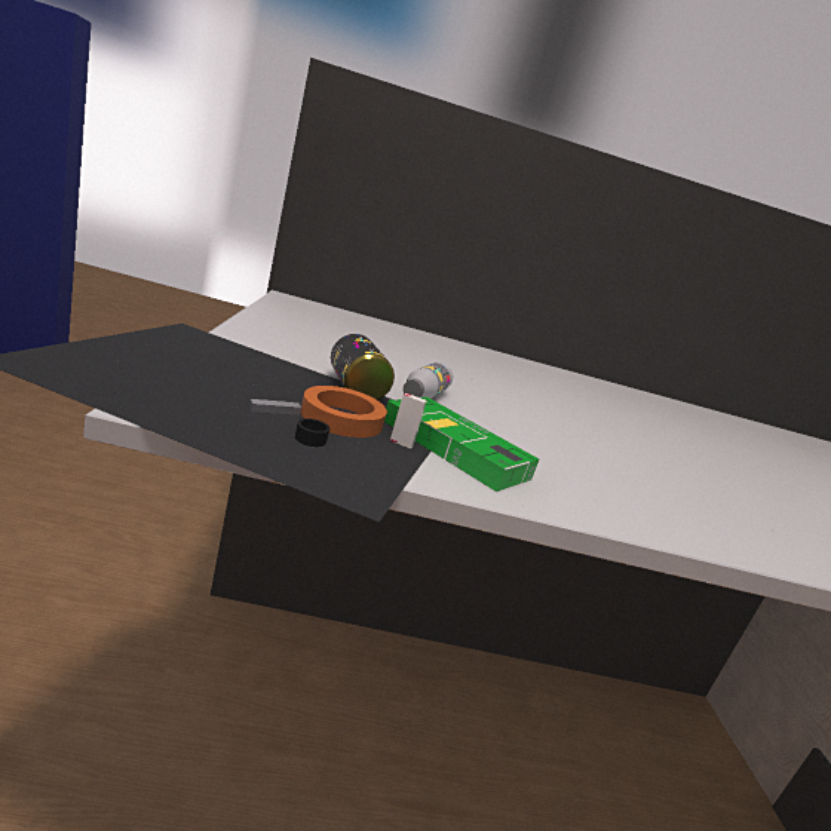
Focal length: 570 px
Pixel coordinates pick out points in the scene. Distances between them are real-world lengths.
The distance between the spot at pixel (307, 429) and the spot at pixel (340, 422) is 2.3 inches.
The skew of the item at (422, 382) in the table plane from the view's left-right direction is 68 deg.
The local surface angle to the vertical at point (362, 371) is 0 deg.
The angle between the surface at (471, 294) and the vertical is 0 deg.
